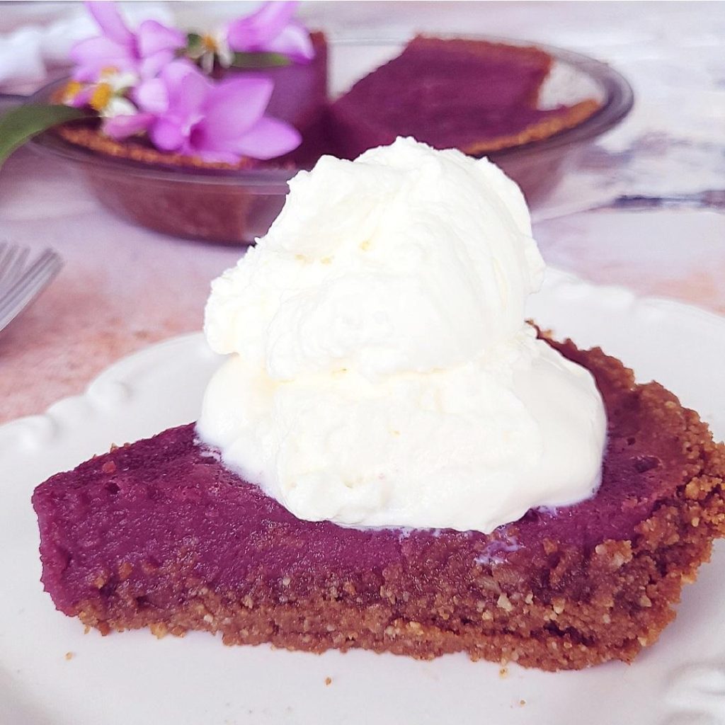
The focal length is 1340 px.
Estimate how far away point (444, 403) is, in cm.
34.8
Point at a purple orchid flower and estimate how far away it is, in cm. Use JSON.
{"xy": [207, 116], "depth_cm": 49.9}
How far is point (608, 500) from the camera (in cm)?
35.1
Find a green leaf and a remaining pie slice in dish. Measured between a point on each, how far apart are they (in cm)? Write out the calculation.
Green leaf: pixel (260, 60), depth ~ 56.3 cm
Remaining pie slice in dish: pixel (454, 100), depth ~ 55.9 cm
Difference in the image plane ~ 8.4 cm
Depth difference = 56.3 - 55.9 = 0.4 cm
Distance = sqrt(difference in the image plane**2 + depth difference**2) = sqrt(8.4**2 + 0.4**2) = 8.4 cm
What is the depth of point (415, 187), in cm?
35.3
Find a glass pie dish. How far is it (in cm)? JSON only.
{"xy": [265, 187], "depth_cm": 47.3}
